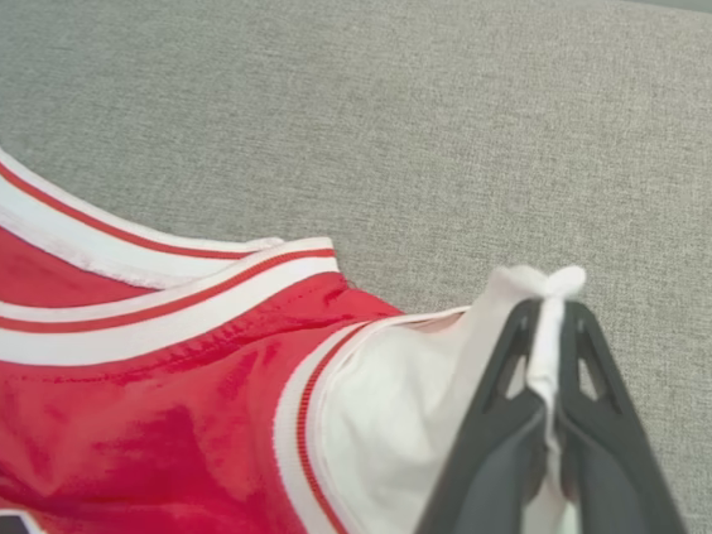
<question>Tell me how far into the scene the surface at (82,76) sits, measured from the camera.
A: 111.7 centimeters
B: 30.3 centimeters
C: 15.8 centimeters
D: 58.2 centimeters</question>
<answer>B</answer>
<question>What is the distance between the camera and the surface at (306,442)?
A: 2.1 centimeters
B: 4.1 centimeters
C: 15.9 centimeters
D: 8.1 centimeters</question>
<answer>C</answer>
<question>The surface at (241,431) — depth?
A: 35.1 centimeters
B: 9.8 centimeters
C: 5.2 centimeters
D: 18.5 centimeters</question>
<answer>D</answer>
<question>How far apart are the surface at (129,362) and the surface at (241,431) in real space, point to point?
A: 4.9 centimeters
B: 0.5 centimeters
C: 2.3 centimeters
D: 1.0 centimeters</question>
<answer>A</answer>
